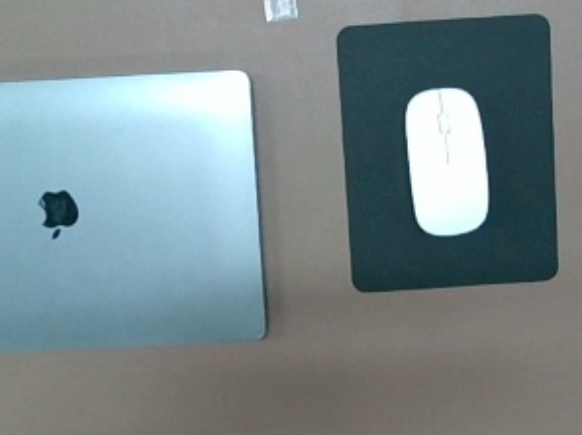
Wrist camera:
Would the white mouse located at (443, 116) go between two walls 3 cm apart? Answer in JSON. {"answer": false}
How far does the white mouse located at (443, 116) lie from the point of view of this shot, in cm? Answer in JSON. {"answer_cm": 57.6}
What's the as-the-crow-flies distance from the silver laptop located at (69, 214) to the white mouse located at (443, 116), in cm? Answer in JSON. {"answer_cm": 29.9}
